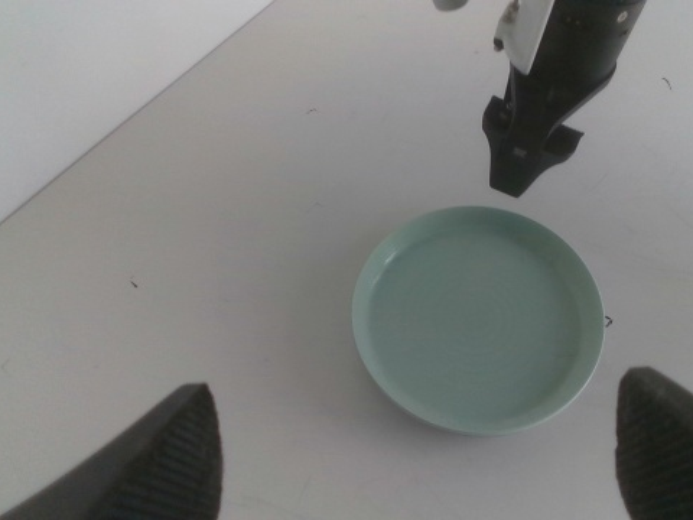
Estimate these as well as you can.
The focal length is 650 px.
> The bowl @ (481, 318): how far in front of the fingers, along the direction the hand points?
36.2 cm
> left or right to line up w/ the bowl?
right
